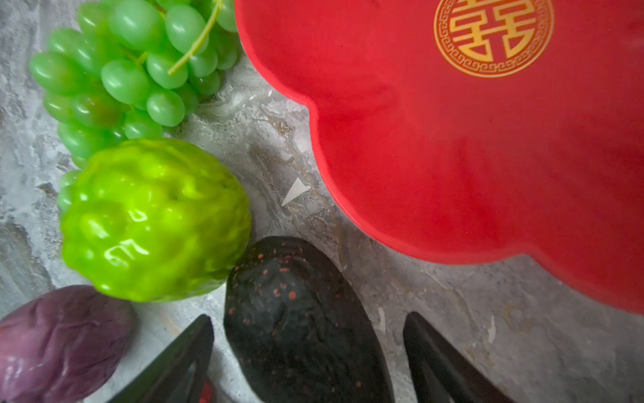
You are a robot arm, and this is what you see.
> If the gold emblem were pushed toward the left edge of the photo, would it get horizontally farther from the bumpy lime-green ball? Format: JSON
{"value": "no"}
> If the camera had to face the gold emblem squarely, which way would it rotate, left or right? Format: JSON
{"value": "right"}
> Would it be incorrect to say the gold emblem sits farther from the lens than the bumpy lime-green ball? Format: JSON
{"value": "no"}
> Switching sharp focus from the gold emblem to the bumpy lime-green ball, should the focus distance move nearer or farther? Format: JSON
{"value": "nearer"}
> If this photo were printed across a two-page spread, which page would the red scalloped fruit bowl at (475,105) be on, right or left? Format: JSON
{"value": "right"}
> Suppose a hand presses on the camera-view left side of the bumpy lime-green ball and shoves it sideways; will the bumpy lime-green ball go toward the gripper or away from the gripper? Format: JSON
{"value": "toward the gripper"}
